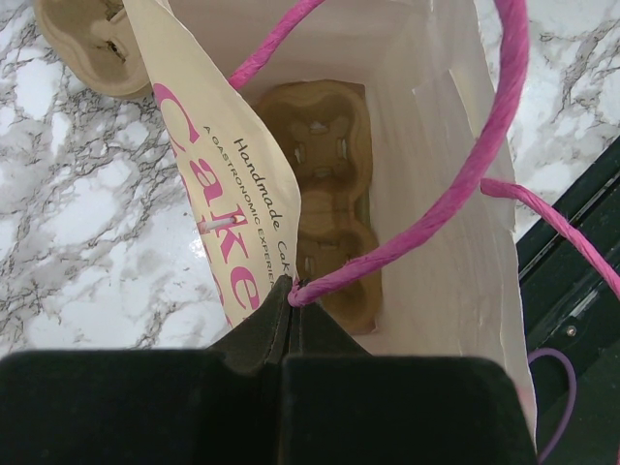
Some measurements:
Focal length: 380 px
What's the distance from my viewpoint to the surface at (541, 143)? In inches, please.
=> 14.8in
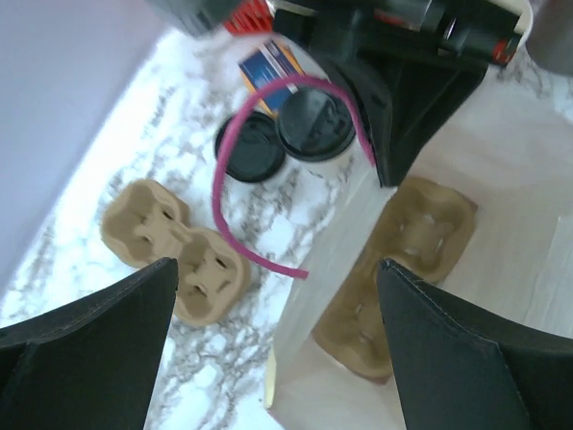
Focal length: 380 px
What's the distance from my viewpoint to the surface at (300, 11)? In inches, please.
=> 5.7in
